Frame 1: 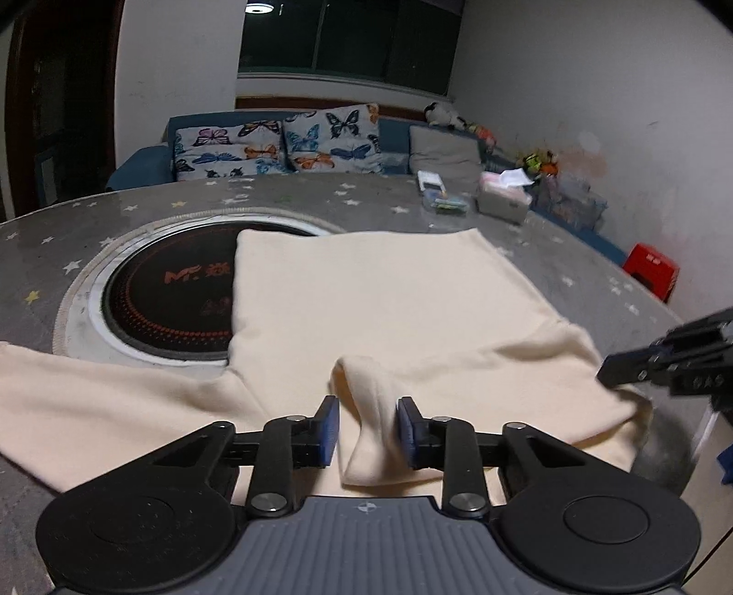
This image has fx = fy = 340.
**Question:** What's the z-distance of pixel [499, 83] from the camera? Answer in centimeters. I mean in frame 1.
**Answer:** 225.9 cm

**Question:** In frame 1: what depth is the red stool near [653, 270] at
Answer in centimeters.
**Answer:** 131.0 cm

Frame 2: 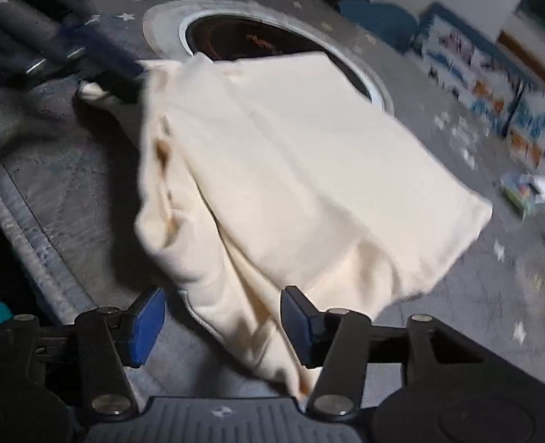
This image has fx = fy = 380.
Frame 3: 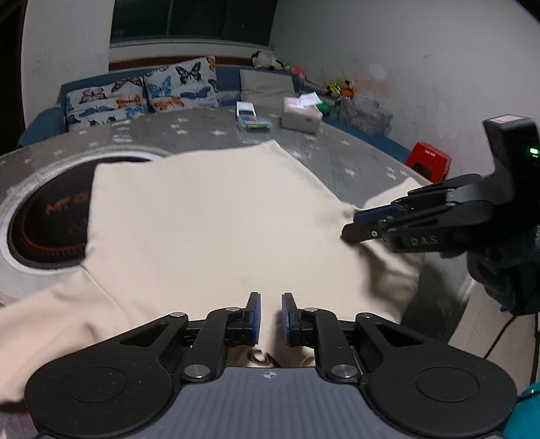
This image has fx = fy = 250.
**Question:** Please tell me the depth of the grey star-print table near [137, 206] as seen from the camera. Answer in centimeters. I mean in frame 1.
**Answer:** 39.8 cm

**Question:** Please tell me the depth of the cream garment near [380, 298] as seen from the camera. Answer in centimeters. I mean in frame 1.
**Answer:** 27.5 cm

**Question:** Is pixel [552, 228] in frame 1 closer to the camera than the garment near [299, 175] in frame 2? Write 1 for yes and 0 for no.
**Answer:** 0

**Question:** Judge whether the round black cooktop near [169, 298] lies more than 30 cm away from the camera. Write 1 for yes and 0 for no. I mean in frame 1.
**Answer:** 0

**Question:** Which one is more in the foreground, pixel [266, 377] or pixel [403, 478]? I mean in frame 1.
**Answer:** Pixel [403, 478]

